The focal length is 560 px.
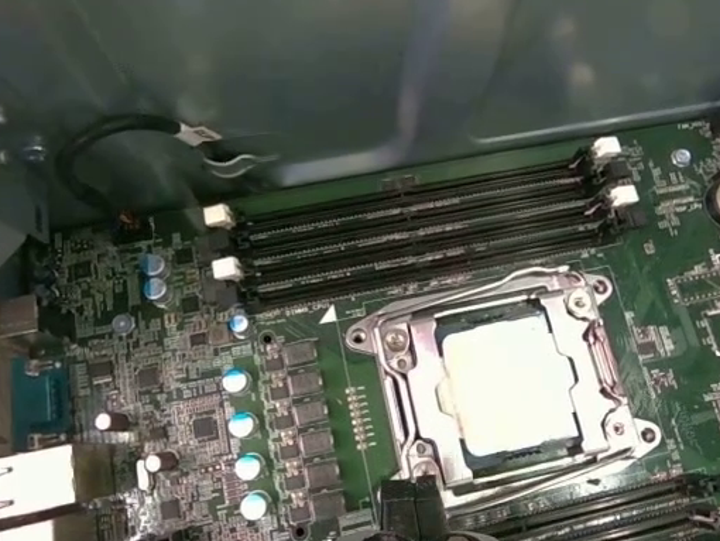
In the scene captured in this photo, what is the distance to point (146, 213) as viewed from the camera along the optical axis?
0.216m

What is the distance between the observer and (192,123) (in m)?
0.176

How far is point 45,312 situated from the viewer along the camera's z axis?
184 mm

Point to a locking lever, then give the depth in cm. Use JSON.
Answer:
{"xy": [496, 284], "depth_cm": 20.4}

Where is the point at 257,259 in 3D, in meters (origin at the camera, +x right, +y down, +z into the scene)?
(-0.038, -0.004, 0.208)

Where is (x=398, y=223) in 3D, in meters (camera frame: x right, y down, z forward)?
(0.015, -0.018, 0.213)

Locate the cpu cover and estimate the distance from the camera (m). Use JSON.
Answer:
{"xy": [404, 363], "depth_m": 0.198}

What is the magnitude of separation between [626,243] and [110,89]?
0.187 m

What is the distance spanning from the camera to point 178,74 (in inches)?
6.06

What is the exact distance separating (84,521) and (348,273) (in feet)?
0.387

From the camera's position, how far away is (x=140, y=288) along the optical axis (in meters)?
0.207

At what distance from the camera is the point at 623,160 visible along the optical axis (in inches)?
8.15

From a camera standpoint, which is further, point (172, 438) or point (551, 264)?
point (551, 264)

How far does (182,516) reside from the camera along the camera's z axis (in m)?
0.185

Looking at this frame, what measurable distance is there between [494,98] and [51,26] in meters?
0.132

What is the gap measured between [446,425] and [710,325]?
0.364 feet

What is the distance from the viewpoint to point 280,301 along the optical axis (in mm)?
204

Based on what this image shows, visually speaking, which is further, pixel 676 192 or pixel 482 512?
pixel 676 192

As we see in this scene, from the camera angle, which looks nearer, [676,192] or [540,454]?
[540,454]
